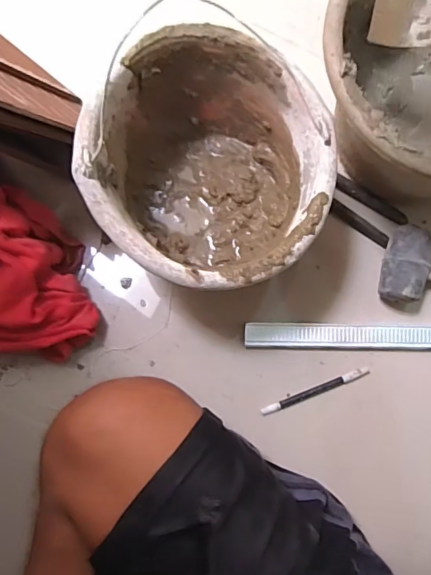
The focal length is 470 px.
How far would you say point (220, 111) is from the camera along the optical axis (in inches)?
23.32

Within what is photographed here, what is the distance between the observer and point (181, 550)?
39.3 cm

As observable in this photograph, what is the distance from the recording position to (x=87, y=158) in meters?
0.473

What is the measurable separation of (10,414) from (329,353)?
399mm

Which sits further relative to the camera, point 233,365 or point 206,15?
point 233,365

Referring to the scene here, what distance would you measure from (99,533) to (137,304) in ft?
0.946

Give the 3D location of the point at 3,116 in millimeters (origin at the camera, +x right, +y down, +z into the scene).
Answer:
(-180, -146, 469)

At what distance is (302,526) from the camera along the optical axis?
429 millimetres

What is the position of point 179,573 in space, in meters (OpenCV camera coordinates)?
(-0.030, 0.247, 0.391)

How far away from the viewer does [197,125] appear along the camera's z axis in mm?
608

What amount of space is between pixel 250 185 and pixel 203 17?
0.576 ft

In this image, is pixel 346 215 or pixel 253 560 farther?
pixel 346 215

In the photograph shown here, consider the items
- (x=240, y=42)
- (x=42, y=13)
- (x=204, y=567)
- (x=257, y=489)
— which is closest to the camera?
(x=204, y=567)

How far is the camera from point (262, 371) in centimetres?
59.6

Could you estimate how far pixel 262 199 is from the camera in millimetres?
598

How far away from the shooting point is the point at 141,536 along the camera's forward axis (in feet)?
1.296

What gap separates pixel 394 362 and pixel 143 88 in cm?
44.2

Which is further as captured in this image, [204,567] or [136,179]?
[136,179]

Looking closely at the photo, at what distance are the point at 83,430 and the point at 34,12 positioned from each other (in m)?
0.584

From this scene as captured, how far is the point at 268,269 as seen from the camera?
459 mm

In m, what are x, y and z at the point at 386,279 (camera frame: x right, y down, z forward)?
(0.214, -0.009, 0.565)

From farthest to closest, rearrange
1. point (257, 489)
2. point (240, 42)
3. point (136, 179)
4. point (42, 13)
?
point (42, 13) > point (136, 179) > point (240, 42) > point (257, 489)

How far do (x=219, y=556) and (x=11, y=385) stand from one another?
1.129ft
